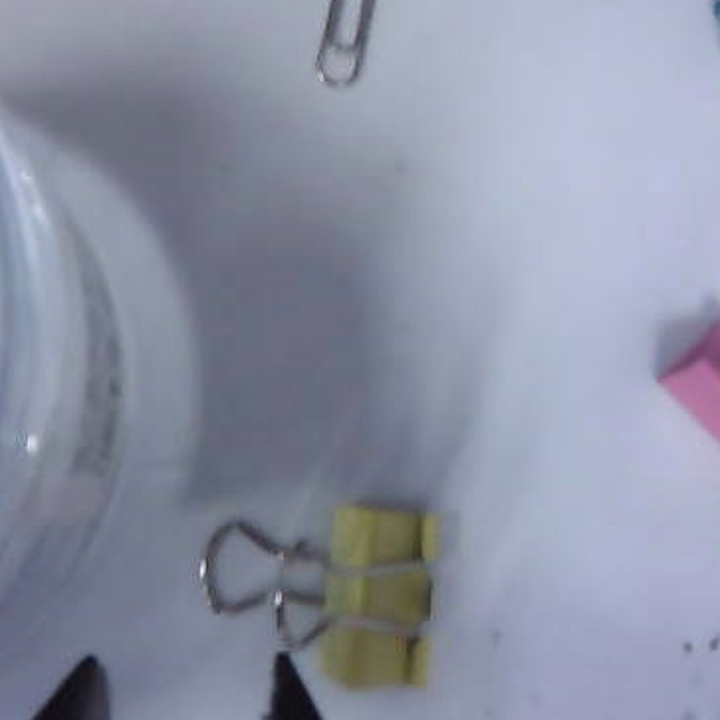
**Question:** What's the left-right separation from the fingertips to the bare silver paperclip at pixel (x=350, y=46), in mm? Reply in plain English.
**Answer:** For the bare silver paperclip at pixel (x=350, y=46): 20 millimeters to the right.

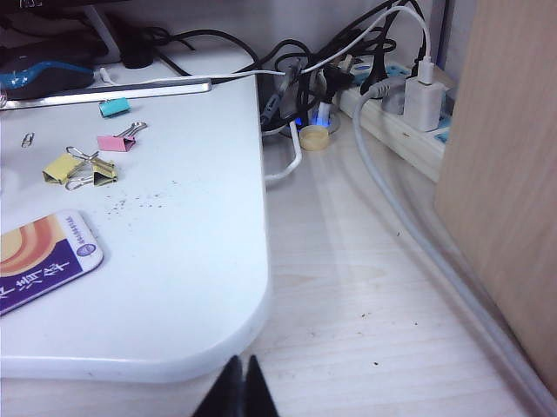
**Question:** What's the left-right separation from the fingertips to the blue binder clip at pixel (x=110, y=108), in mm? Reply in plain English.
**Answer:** For the blue binder clip at pixel (x=110, y=108): 162 millimeters to the left.

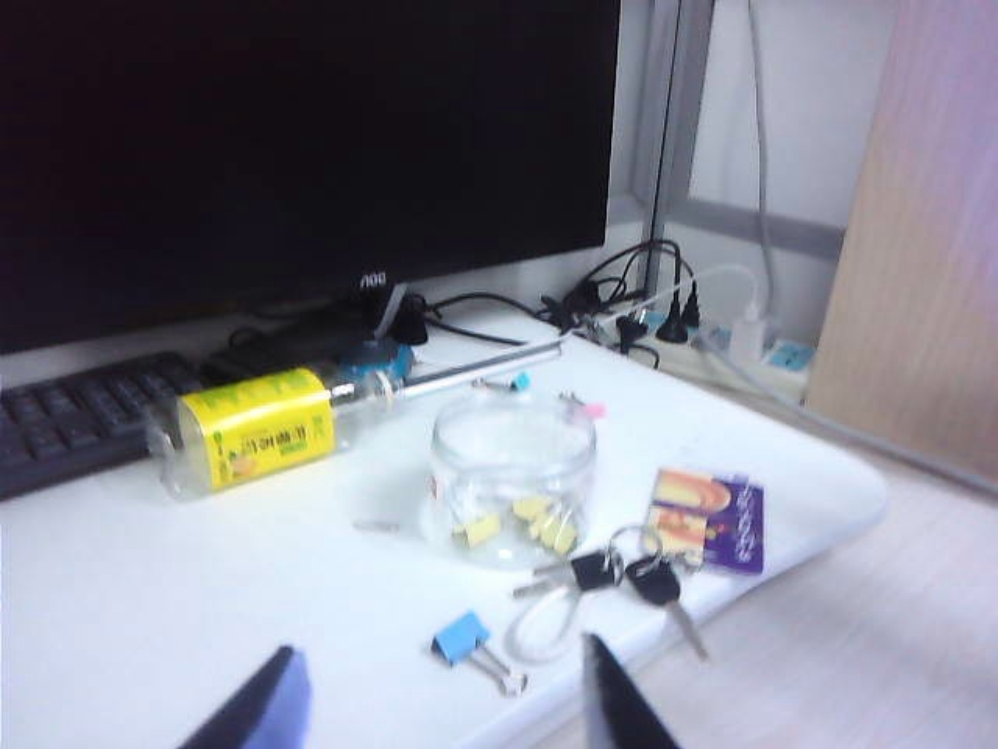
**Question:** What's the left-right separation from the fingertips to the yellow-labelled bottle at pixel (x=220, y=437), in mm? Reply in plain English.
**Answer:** For the yellow-labelled bottle at pixel (x=220, y=437): 175 millimeters to the left.

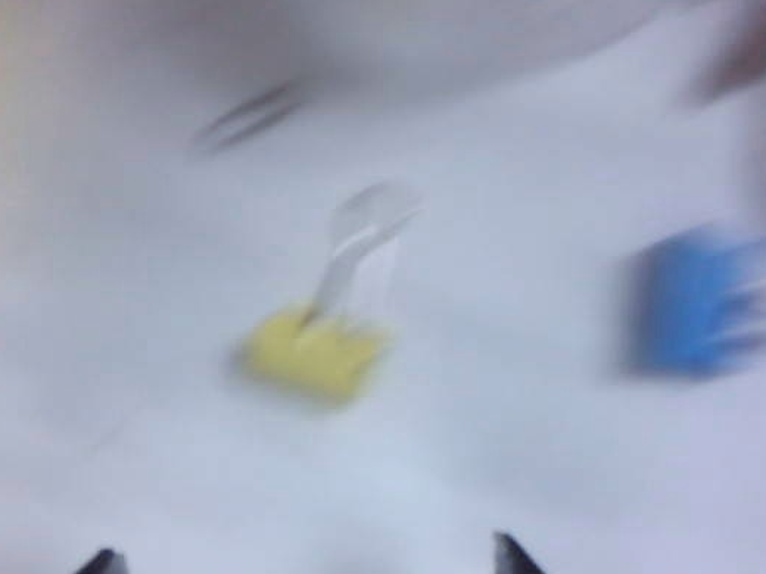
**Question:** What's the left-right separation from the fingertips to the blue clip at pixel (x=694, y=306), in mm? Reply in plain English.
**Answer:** For the blue clip at pixel (x=694, y=306): 69 millimeters to the right.

